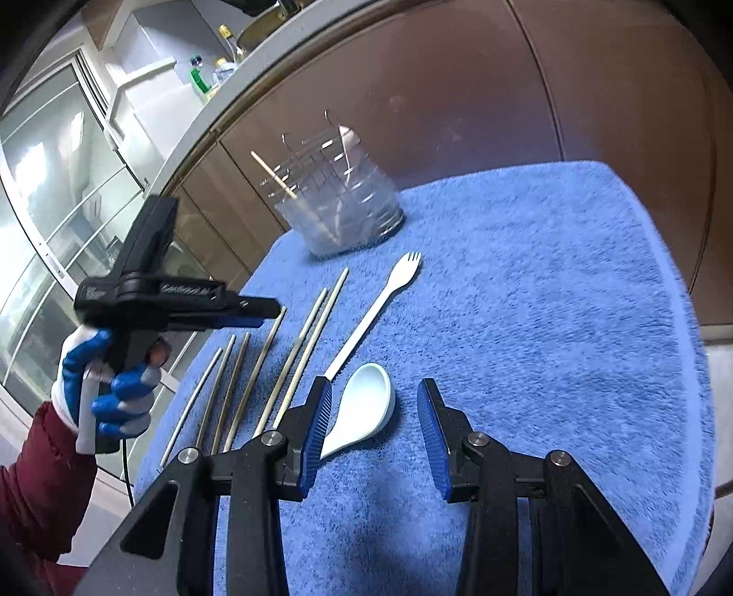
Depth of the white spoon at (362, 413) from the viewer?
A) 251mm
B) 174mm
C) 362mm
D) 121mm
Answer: B) 174mm
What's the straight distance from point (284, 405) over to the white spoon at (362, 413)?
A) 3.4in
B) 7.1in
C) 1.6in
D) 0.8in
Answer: A) 3.4in
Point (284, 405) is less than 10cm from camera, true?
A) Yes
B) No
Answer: B) No
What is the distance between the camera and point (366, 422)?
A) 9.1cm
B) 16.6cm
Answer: B) 16.6cm
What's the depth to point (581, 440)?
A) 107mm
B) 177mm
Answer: A) 107mm
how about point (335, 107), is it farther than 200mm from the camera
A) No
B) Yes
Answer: B) Yes
